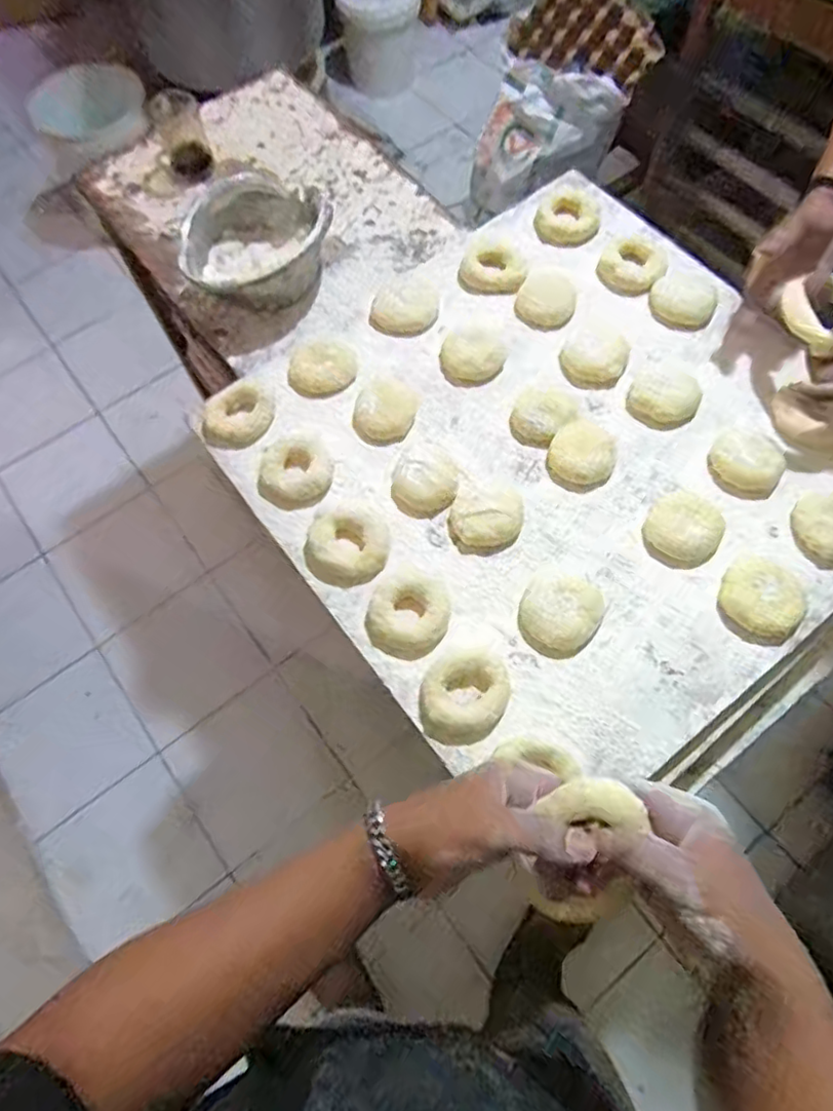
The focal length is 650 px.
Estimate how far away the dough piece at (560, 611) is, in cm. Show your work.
Endpoints: (517, 613), (605, 613)
Actual size ≈ 7.8 cm
Size in the image = 605 - 517 = 88 px
Distance from the camera = focal length × actual size / size in the image = 650 × 7.8 / 88 = 57.6 cm
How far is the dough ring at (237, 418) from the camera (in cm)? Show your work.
Endpoints: (200, 414), (275, 414)
Actual size ≈ 7.8 cm
Size in the image = 275 - 200 = 75 px
Distance from the camera = focal length × actual size / size in the image = 650 × 7.8 / 75 = 67.6 cm
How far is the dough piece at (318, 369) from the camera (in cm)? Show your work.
Endpoints: (287, 369), (358, 369)
Actual size ≈ 7.7 cm
Size in the image = 358 - 287 = 71 px
Distance from the camera = focal length × actual size / size in the image = 650 × 7.7 / 71 = 70.5 cm
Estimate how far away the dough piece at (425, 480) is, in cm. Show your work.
Endpoints: (425, 449), (425, 519)
Actual size ≈ 7.0 cm
Size in the image = 519 - 449 = 70 px
Distance from the camera = focal length × actual size / size in the image = 650 × 7.0 / 70 = 65.0 cm
